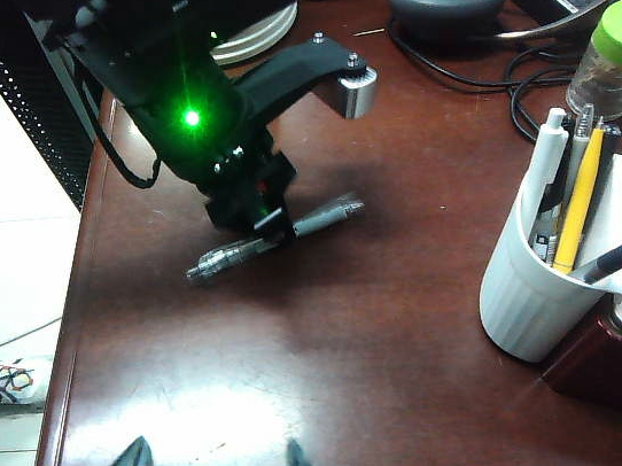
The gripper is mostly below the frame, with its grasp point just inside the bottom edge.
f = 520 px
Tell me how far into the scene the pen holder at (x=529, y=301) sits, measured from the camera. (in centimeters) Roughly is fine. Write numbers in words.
Twenty-eight centimetres

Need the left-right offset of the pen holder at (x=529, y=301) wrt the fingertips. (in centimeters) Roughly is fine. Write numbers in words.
Right by fifteen centimetres

